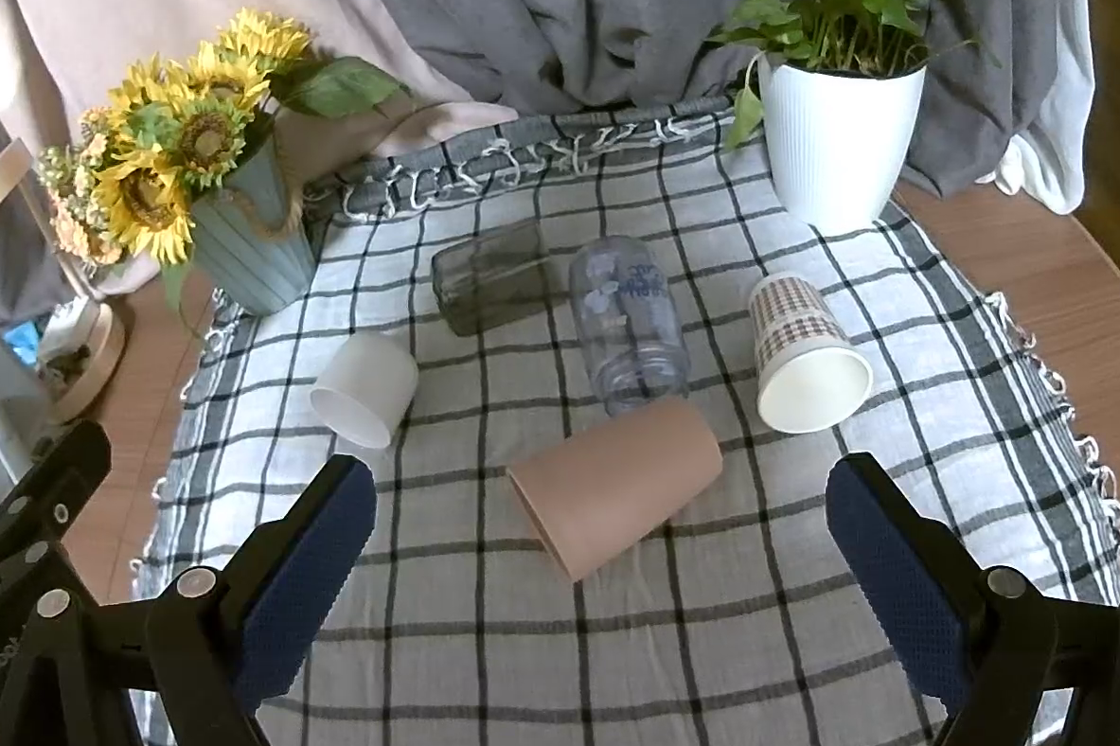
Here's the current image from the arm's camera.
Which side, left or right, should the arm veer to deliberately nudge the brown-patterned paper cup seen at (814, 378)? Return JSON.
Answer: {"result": "right"}
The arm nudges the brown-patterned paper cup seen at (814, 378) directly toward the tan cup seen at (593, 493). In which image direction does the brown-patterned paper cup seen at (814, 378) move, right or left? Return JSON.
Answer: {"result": "left"}
